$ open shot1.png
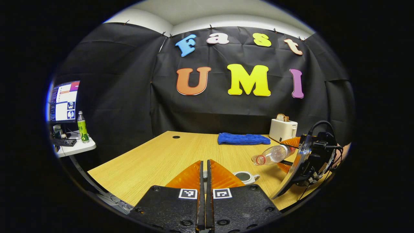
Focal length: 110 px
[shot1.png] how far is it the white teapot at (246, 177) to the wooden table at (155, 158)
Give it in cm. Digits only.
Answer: 34.8
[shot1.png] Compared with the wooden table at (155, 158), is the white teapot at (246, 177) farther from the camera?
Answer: no
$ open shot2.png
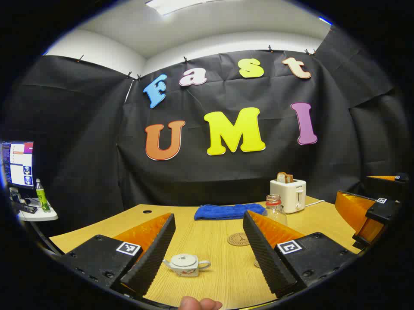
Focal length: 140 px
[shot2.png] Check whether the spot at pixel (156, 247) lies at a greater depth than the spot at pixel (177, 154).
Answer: no
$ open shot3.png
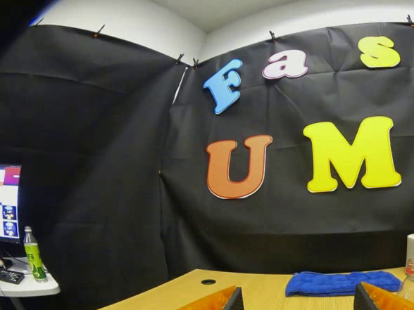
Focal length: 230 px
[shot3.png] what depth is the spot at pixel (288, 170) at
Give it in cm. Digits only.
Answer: 82.2
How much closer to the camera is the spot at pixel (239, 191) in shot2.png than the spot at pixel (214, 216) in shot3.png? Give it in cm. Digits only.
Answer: 17.7
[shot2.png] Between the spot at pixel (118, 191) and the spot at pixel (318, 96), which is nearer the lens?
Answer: spot at pixel (318, 96)
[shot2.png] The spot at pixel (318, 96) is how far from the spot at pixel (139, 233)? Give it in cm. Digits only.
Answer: 114.6
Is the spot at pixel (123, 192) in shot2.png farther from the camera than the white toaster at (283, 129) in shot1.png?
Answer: yes
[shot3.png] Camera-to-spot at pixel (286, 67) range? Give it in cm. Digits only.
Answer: 102.5
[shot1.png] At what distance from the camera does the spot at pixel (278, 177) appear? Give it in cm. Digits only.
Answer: 22.7
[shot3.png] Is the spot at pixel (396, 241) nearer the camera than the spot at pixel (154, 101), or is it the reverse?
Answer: spot at pixel (396, 241)
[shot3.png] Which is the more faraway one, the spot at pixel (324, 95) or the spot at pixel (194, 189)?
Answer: spot at pixel (194, 189)
